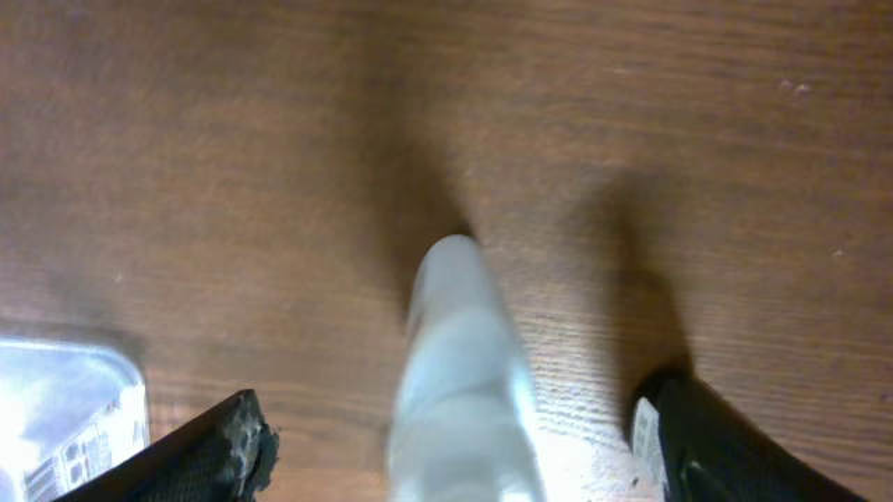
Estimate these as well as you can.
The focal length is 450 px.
the white bottle side-to-side offset from the jaws ... 0.4 cm to the right
the white bottle depth (from camera) ... 9.0 cm
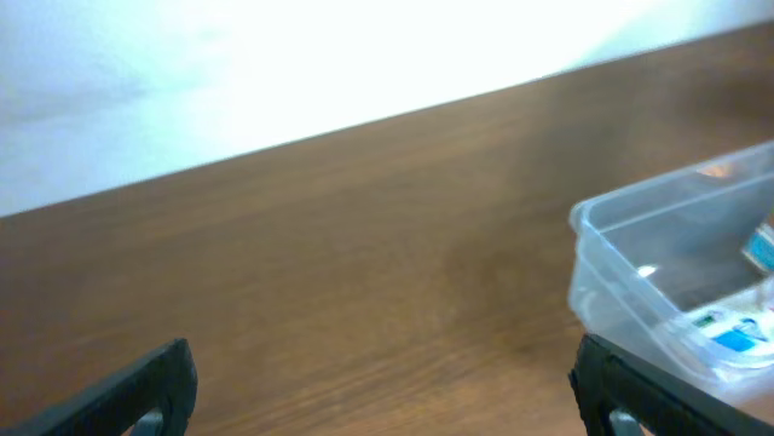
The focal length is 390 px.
the container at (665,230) side-to-side offset from the jaws ... 22.5 cm to the right
the container depth (from camera) ... 31.5 cm
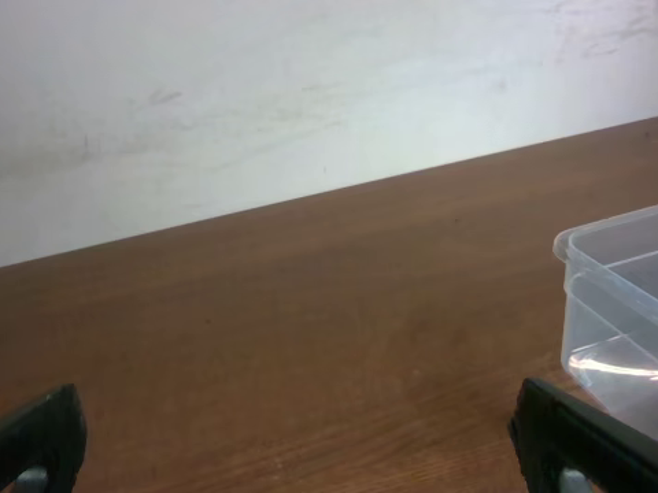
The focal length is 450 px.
the container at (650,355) side-to-side offset from the jaws ... 18.1 cm to the right
the container depth (from camera) ... 22.8 cm
